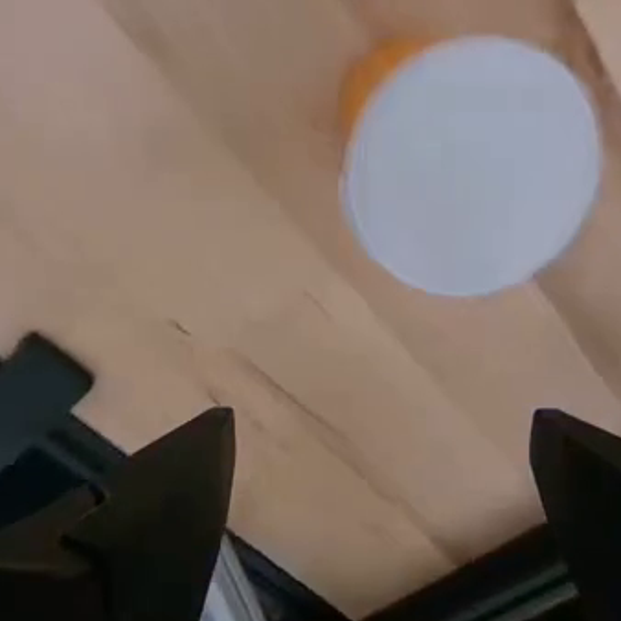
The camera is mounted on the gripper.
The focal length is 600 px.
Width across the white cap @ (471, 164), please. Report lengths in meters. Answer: I'd say 0.047 m.
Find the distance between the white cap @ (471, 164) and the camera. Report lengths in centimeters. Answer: 10.6 cm, roughly.
